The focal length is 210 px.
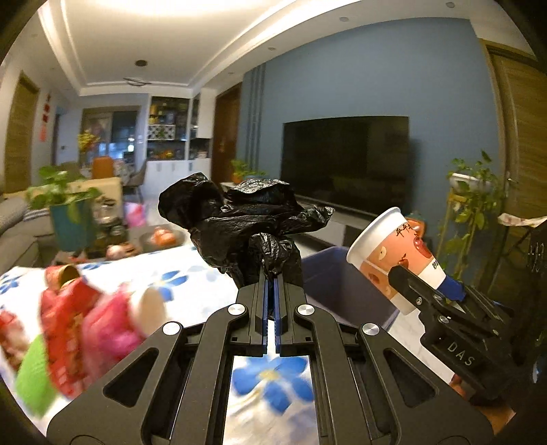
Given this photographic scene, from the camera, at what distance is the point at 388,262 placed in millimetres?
159

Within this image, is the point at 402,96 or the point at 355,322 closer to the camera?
the point at 355,322

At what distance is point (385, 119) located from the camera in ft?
4.348

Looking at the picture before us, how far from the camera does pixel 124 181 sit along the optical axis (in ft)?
8.533

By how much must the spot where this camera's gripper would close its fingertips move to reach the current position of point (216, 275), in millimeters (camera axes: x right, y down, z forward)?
(-105, 71, 242)

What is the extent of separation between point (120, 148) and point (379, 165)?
482.6 centimetres

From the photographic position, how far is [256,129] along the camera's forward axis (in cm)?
287.9

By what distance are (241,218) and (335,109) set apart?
211.4 cm

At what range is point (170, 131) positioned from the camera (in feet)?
13.382

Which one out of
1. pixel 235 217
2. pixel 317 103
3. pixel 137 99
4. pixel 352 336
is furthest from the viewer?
pixel 137 99

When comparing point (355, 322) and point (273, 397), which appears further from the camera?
point (355, 322)

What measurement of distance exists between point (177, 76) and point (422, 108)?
4238 mm

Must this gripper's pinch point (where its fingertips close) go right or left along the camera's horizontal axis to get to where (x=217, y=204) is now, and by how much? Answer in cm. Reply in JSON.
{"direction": "left", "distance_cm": 3.8}

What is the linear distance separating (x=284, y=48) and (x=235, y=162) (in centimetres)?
183.6

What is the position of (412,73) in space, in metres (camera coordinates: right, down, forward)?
(1.181, -1.227, 1.120)

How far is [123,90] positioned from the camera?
2987 mm

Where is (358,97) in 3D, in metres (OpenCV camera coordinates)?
(0.808, -1.139, 1.580)

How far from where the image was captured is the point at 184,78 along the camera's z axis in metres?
3.375

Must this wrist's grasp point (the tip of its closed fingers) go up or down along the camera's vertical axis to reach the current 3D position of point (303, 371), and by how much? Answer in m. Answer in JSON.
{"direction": "down", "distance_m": 0.143}

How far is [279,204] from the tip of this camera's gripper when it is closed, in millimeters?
49

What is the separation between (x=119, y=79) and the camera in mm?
2616

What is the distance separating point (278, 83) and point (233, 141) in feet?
4.708

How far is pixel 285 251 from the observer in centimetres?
11.9

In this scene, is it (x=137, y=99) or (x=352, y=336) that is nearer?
(x=352, y=336)

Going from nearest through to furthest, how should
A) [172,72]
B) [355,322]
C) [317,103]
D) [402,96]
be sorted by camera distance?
[355,322] → [402,96] → [317,103] → [172,72]

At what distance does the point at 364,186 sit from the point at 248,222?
5.470ft

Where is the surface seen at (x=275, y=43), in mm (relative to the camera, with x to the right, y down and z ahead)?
(37, -2276, 1998)
